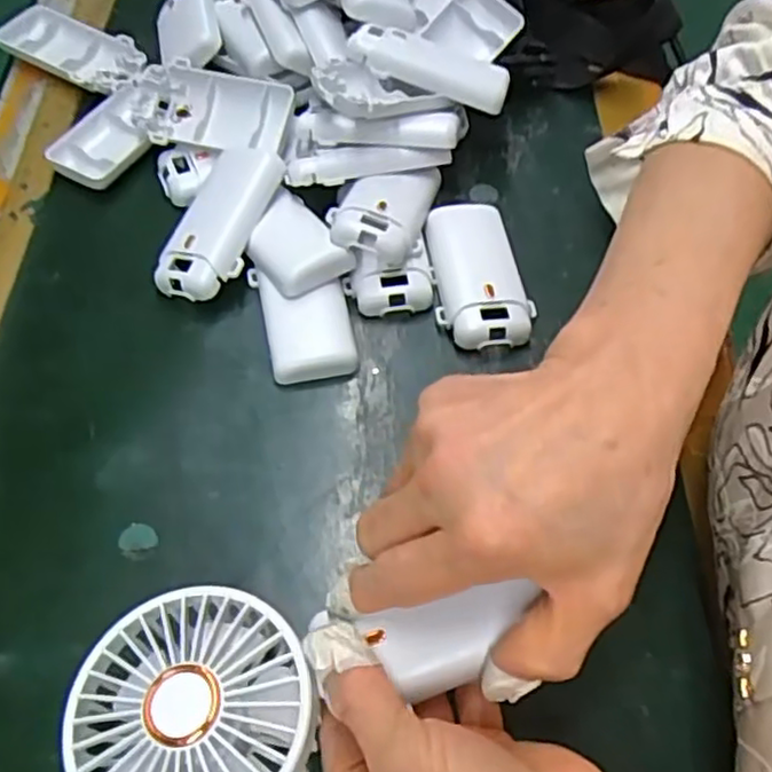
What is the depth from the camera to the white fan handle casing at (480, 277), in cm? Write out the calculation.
Edge pixels: (470, 202), (490, 349)
Physical span parallel to the image plane: about 7.9 cm
Apparent span = sqrt((490 - 470)^2 + (349 - 202)^2) = 148 px
Focal length: about 740 px
Depth = focal length * physical span / apparent span = 740 * 7.9 / 148 = 39.5 cm
